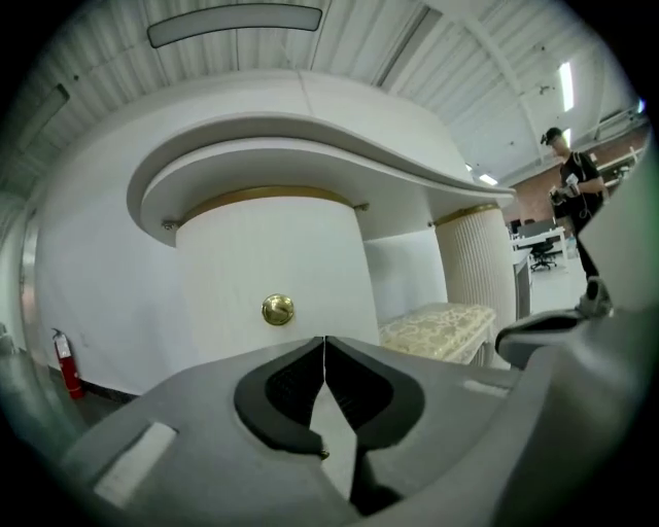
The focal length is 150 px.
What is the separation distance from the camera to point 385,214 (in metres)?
0.376

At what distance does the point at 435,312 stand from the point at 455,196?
34.3 centimetres

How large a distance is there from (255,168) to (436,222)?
0.660m

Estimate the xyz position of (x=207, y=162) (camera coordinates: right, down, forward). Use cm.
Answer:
(-11.1, -9.3, 10.8)

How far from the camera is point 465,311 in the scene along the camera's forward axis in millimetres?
349

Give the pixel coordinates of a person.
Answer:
(571, 180)

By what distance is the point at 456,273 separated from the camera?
47.8 centimetres

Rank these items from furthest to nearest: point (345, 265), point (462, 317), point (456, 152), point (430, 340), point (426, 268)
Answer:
1. point (456, 152)
2. point (426, 268)
3. point (462, 317)
4. point (430, 340)
5. point (345, 265)

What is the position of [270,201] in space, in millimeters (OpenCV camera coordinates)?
(-60, -63, 151)

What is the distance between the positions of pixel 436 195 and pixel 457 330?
1.027 feet

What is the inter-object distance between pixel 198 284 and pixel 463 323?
20.39 inches

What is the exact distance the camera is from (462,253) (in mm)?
443

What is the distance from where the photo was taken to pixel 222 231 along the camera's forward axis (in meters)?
0.135

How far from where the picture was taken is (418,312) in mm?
468

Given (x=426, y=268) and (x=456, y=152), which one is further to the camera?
(x=456, y=152)

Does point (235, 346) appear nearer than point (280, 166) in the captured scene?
Yes

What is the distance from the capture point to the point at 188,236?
0.456 ft

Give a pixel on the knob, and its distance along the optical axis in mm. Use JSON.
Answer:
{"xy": [277, 309], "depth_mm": 131}

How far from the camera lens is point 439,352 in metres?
0.245
